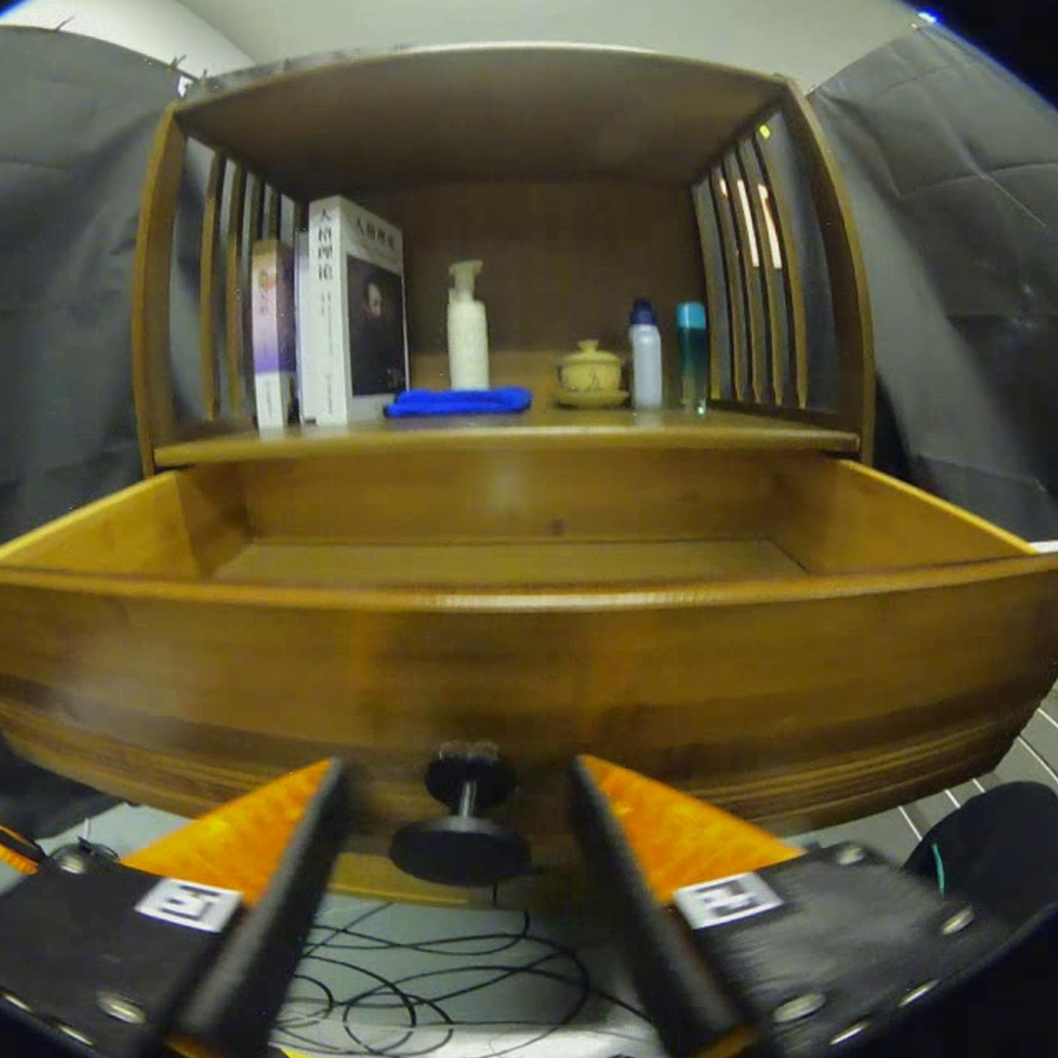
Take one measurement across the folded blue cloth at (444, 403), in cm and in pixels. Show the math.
Real span: about 14.6 cm
Opposite edges: (389, 404), (531, 402)
Apparent span = sqrt((531 - 389)^2 + (404 - 402)^2) = 142 px
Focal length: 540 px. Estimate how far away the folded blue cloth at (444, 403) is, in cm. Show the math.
Depth = focal length * real span / apparent span = 540 * 14.6 / 142 = 55.5 cm
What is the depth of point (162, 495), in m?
0.343
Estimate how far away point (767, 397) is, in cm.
47.2
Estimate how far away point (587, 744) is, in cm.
14.3
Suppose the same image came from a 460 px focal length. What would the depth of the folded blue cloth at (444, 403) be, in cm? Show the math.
Depth = focal length * real span / apparent span = 460 * 14.6 / 142 = 47.3 cm
